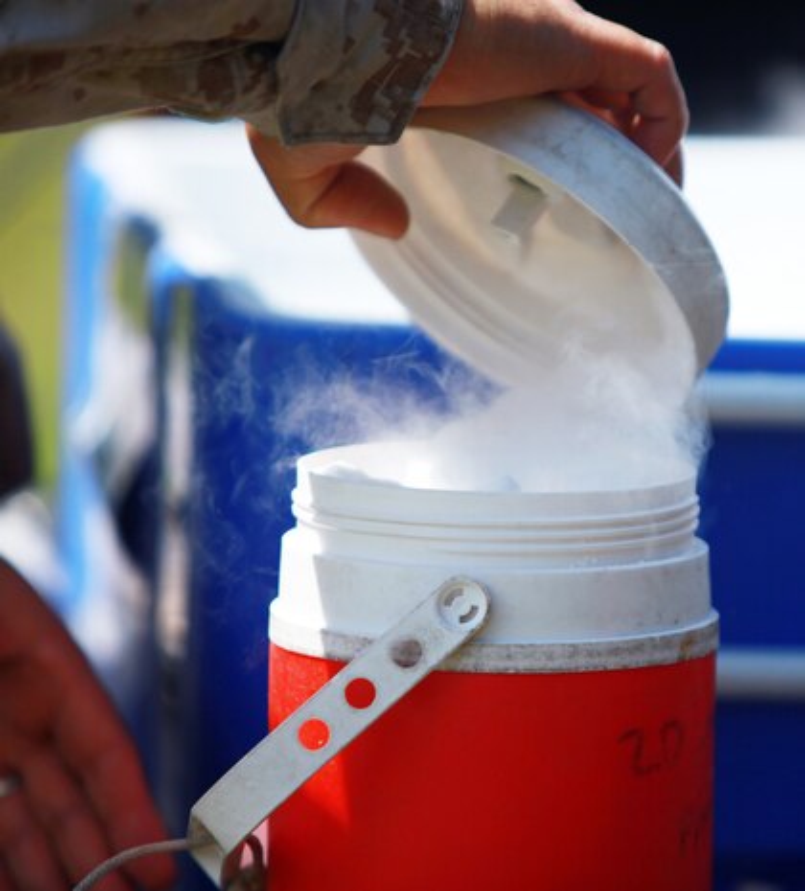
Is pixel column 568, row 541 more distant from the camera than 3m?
No
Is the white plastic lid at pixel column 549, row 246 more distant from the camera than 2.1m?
No
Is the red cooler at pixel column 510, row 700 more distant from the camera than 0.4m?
Yes
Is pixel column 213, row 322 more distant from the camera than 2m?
No
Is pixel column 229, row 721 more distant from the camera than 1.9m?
No
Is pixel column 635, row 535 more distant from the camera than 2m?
No
